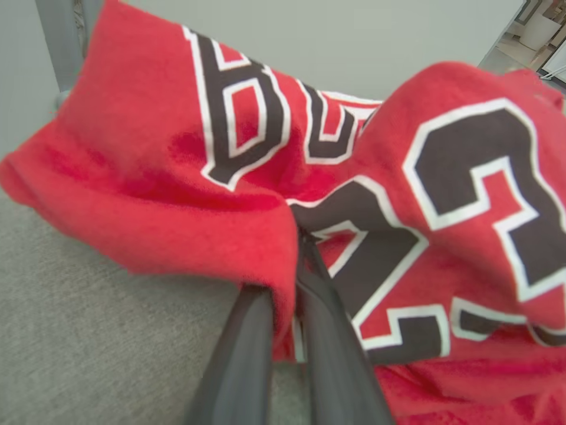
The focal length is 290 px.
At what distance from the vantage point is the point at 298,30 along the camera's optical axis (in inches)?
19.81

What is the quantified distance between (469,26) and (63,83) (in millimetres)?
854

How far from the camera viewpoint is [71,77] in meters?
0.380

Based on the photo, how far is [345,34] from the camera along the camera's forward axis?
553 mm

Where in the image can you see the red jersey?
(373, 176)

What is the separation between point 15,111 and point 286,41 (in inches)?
16.25

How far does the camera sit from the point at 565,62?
8.226 feet

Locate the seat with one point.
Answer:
[77, 324]

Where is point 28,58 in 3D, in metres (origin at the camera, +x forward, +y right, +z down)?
(0.342, -0.306, -0.186)

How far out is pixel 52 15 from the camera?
328 mm

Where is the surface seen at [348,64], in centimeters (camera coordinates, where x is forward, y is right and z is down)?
(60.8, 13.3, -30.2)

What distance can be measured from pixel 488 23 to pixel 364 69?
0.394 m

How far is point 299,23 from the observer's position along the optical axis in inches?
19.49

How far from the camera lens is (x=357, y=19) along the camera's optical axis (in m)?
0.542

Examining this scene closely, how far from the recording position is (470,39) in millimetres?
749
